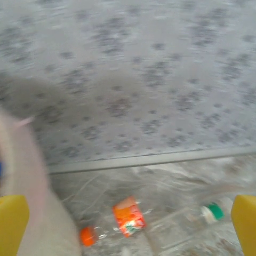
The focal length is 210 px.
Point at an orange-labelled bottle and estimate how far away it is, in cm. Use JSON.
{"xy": [128, 216], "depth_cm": 35.5}
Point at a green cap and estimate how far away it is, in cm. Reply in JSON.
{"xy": [213, 211], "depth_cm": 35.9}
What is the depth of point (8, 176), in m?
0.15
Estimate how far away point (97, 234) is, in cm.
39.0
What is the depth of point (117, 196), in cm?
42.9
